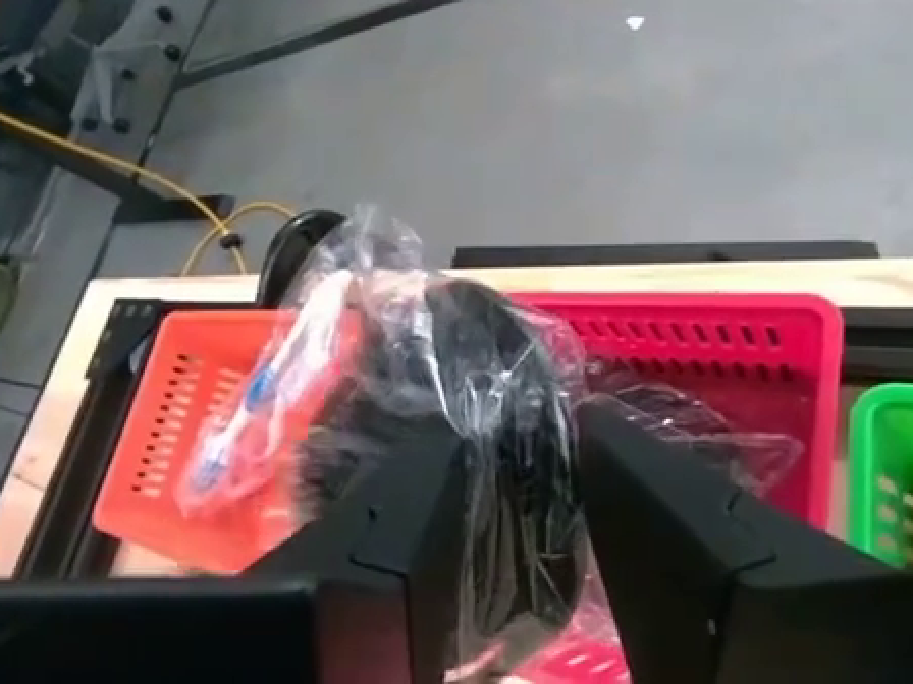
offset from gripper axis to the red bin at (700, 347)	Right: 6.3 centimetres, down: 2.6 centimetres.
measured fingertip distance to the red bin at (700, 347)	11.7 centimetres.
